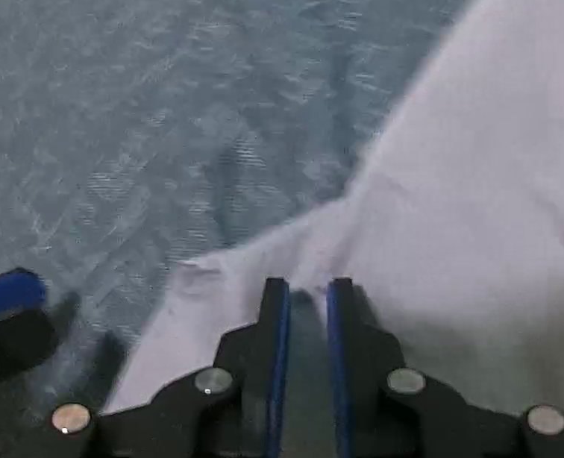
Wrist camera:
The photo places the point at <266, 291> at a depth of eleven centimetres.
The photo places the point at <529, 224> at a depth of ten centimetres.
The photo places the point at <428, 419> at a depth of seven centimetres.
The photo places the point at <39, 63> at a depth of twenty-three centimetres.
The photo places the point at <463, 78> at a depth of twelve centimetres.
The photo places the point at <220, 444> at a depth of seven centimetres.
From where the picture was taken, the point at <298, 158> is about fifteen centimetres away.
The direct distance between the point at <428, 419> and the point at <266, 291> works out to five centimetres.
